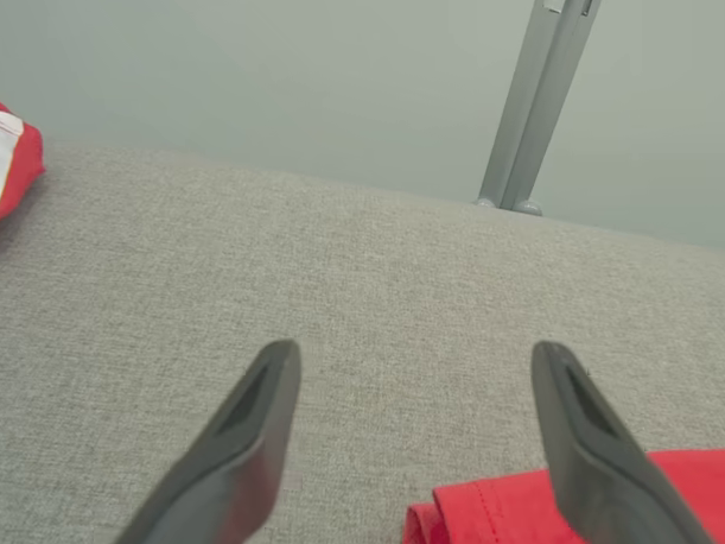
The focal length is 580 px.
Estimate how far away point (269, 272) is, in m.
0.287
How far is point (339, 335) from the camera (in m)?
0.257
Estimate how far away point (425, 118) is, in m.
0.681
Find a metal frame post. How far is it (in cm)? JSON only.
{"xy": [546, 62], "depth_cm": 65.5}
